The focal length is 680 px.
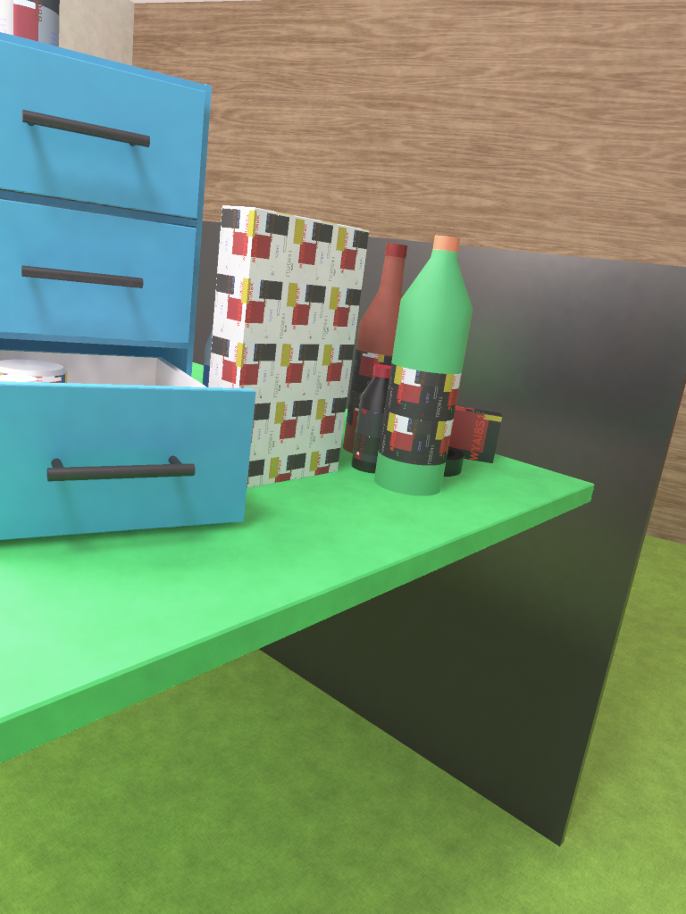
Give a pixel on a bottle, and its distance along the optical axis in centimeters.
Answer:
(425, 376), 81.2 centimeters

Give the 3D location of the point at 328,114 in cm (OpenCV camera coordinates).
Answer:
(-8.2, -190.5, 380.0)

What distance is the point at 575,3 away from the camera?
3214mm

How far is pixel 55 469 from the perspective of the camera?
54.1cm

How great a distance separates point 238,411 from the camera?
2.090 feet

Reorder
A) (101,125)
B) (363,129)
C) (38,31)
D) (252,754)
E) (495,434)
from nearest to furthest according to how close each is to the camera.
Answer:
1. (101,125)
2. (38,31)
3. (495,434)
4. (252,754)
5. (363,129)

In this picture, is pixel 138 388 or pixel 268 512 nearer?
pixel 138 388

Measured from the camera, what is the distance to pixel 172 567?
579mm

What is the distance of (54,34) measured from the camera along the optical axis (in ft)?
2.808

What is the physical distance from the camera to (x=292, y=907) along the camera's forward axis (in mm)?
1251

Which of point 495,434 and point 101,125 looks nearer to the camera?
point 101,125

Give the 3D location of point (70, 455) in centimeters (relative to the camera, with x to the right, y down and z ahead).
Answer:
(-22.9, -0.1, 57.4)

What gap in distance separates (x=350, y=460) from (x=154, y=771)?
0.993 meters

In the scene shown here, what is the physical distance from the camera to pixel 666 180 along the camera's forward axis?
3.205 m

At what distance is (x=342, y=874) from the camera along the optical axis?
4.374 feet

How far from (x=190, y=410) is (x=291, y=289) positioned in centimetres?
22.2

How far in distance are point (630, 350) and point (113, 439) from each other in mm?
996

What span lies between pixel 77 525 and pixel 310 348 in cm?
34.4
